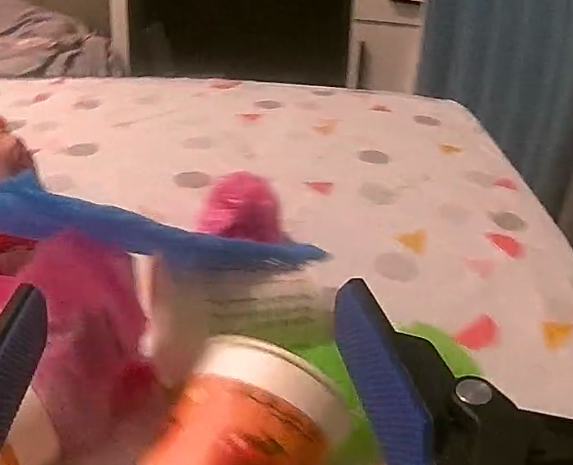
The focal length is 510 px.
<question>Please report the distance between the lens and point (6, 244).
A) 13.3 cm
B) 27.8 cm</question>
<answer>B)</answer>
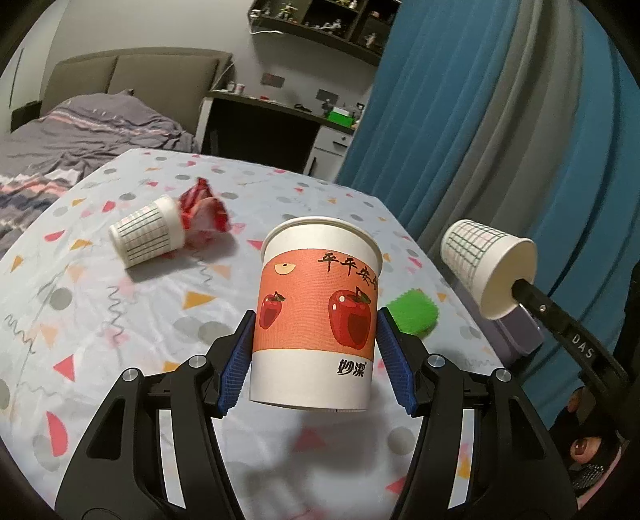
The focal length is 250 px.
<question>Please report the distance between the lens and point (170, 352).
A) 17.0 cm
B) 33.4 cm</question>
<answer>A)</answer>
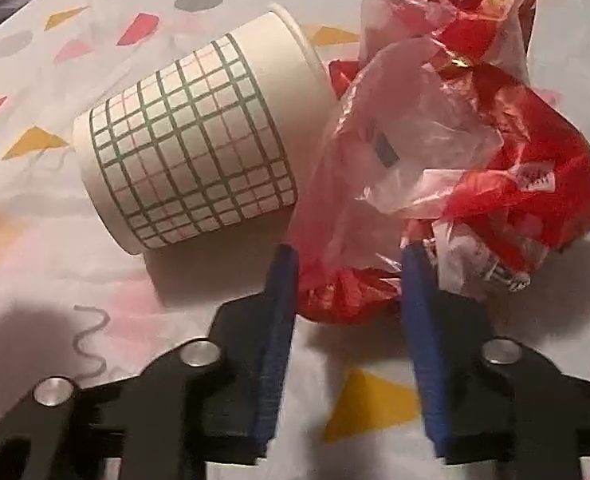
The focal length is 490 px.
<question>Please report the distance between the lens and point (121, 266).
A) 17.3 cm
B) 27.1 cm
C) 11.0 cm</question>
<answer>A)</answer>
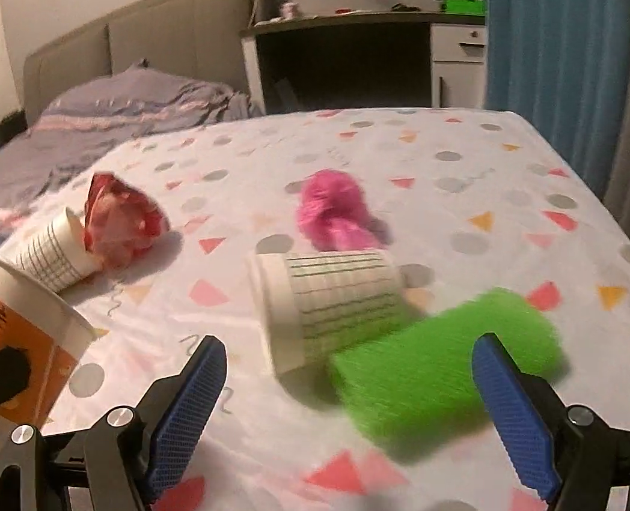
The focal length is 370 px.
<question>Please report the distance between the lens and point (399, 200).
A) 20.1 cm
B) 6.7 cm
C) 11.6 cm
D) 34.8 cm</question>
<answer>D)</answer>
